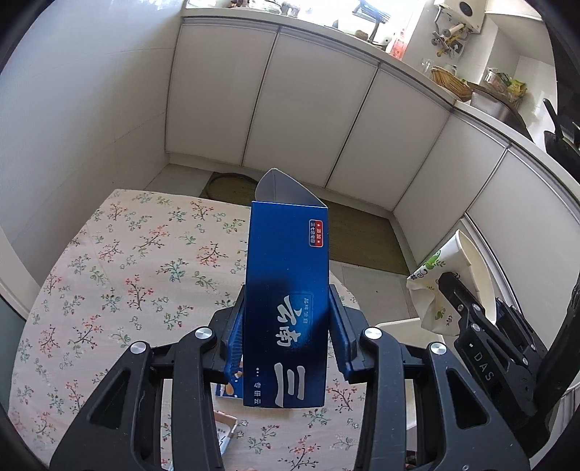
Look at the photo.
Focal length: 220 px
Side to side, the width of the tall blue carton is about 1.5 inches.
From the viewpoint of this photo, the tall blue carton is 4.0 inches away.
